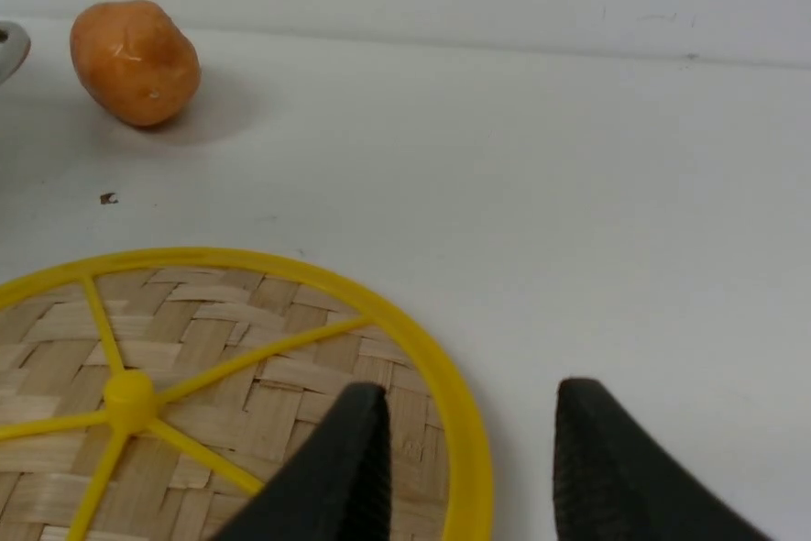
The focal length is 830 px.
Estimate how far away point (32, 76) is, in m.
0.498
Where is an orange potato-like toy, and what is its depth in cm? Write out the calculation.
Position in the image: (134, 63)
Edge pixels: (88, 7), (179, 114)
Size in the image = √((179 − 88)² + (114 − 7)²) = 140 px
Actual size ≈ 7.0 cm
Distance from the camera = focal length × actual size ÷ size in the image = 830 × 7.0 ÷ 140 = 41.5 cm
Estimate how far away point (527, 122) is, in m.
0.485
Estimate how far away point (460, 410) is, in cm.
28.7
